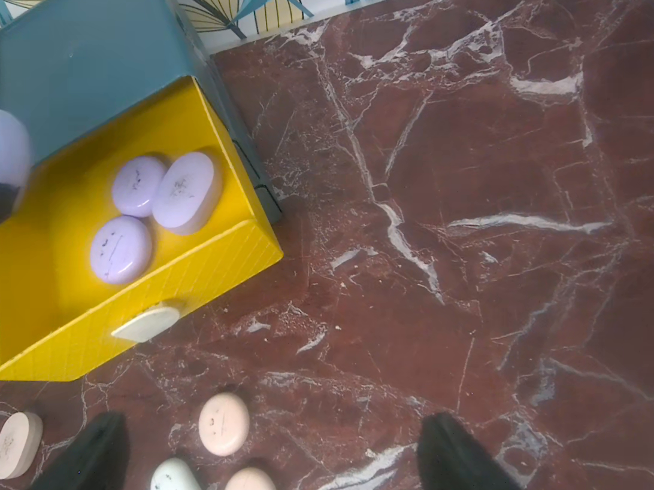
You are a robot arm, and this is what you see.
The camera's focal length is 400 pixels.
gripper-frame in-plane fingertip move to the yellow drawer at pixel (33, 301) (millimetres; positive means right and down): (-176, 107)
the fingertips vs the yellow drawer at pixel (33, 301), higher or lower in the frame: lower
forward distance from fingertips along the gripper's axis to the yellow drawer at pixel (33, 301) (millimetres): 173
